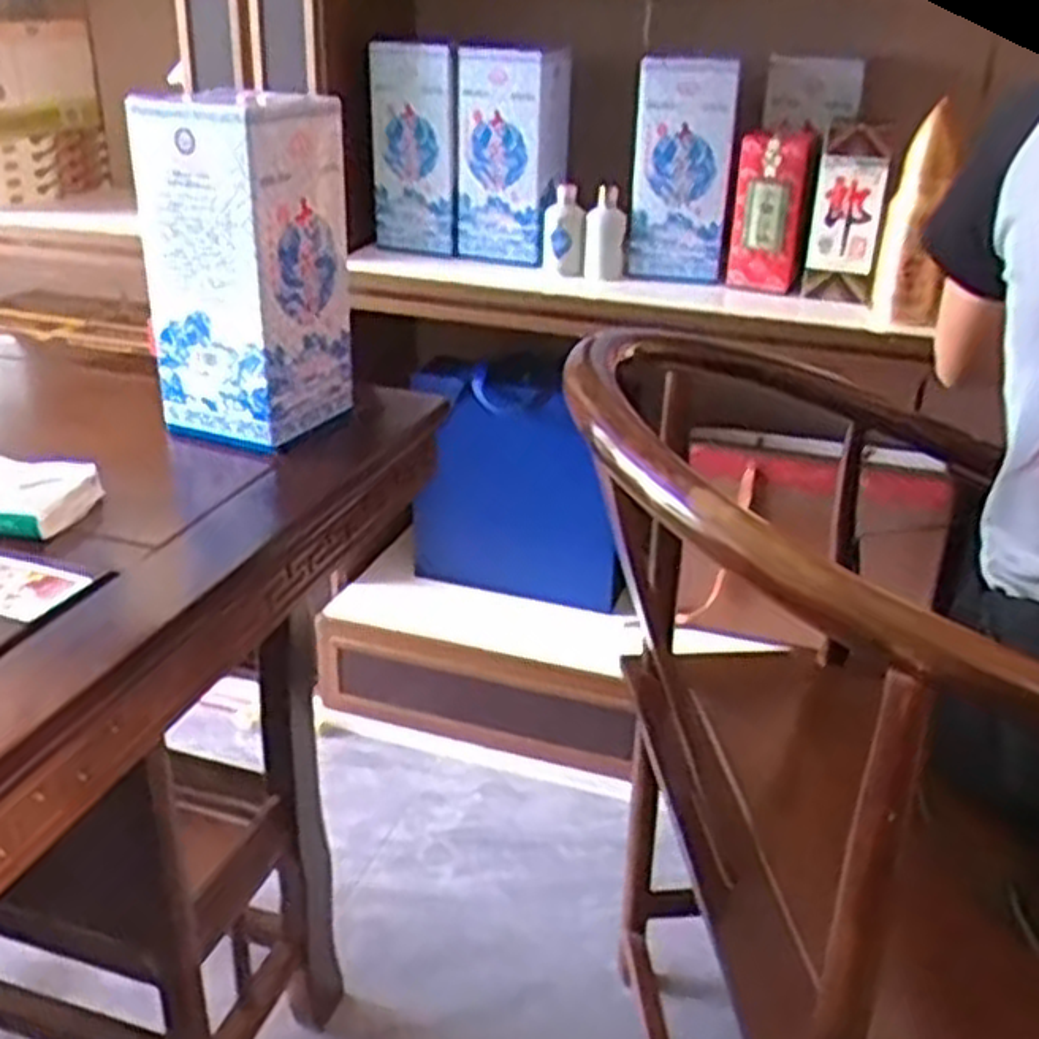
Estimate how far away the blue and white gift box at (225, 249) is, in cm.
92.4
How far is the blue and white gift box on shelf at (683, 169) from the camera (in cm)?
144.6
